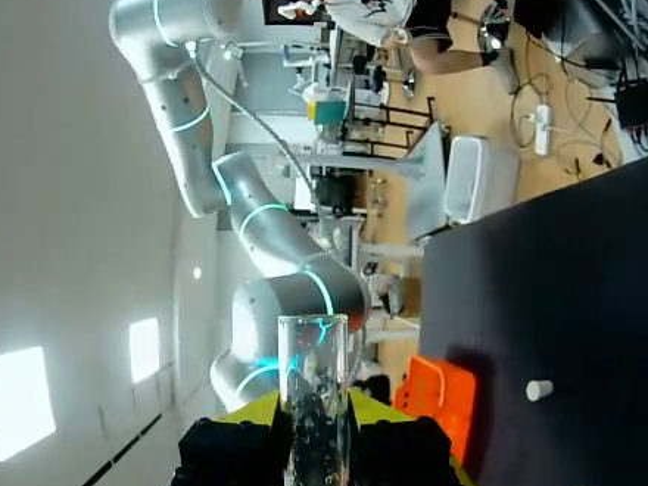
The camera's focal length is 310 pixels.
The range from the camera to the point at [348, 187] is 3984 mm.
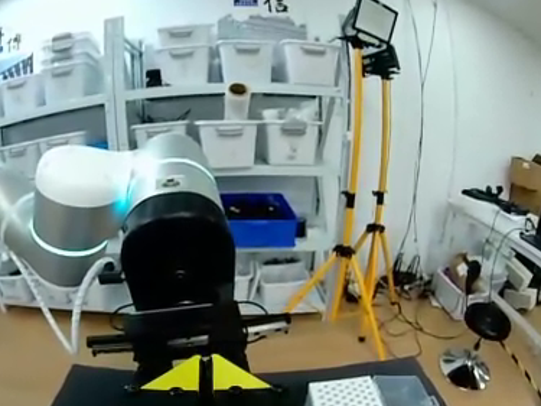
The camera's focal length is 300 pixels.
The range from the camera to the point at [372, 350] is 1575 mm.
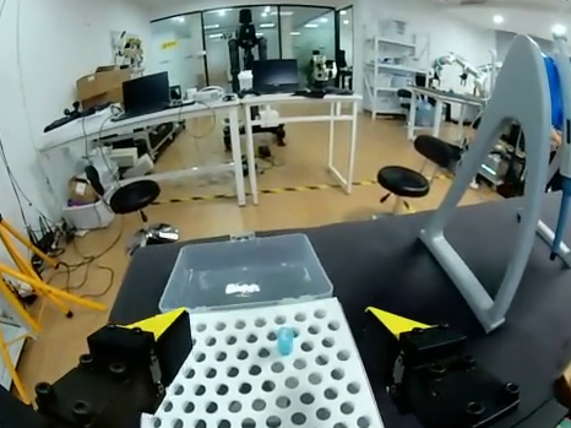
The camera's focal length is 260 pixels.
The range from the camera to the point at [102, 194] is 1119 mm.
